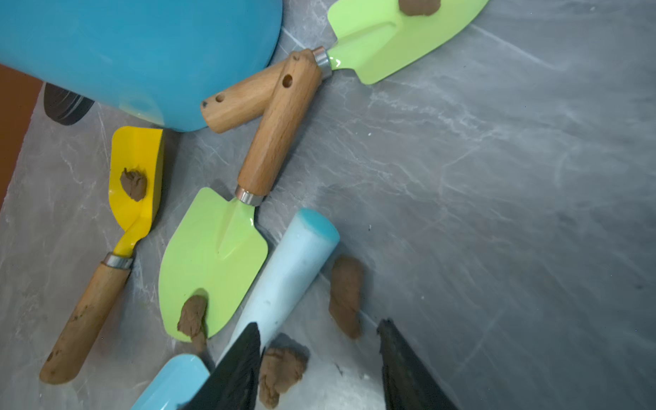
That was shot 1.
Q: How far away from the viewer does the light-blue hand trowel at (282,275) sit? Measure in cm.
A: Around 12.1 centimetres
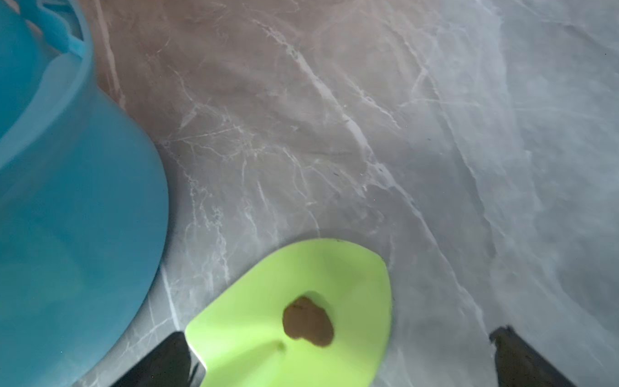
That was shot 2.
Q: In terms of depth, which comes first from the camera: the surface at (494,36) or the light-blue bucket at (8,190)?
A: The light-blue bucket at (8,190)
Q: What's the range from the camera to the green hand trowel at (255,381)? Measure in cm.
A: Around 15.3 centimetres
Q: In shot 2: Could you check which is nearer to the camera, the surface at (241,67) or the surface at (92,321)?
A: The surface at (92,321)
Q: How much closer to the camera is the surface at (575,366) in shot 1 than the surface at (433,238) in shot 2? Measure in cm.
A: 5.8 centimetres
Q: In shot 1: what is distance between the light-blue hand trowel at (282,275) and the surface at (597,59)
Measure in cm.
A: Around 17.7 centimetres
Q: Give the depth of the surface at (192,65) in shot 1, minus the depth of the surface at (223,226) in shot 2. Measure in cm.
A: -4.0 centimetres
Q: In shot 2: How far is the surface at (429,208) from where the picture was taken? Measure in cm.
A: Around 16.1 centimetres
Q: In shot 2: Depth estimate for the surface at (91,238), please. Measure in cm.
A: Around 12.6 centimetres
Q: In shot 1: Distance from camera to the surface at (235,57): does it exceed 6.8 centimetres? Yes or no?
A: Yes
